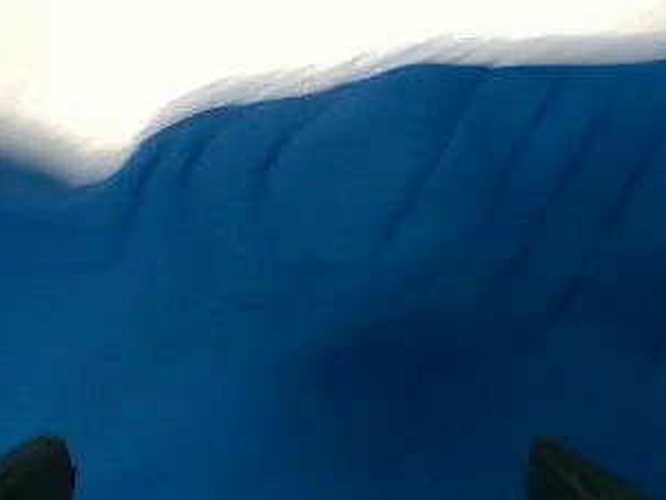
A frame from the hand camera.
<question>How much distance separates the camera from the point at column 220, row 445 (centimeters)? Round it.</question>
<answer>25 centimeters</answer>
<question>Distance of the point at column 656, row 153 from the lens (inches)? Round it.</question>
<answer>8 inches</answer>
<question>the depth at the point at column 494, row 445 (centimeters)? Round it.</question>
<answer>24 centimeters</answer>
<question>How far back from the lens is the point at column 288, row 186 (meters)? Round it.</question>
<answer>0.23 meters</answer>
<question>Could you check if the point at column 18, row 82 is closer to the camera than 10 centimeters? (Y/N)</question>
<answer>N</answer>
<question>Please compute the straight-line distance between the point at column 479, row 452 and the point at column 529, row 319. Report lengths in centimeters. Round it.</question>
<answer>4 centimeters</answer>
